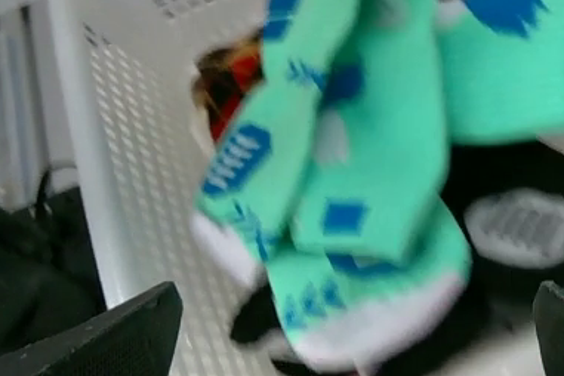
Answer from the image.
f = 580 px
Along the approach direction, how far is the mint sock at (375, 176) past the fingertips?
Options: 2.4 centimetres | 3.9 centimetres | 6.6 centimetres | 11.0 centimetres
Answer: 11.0 centimetres
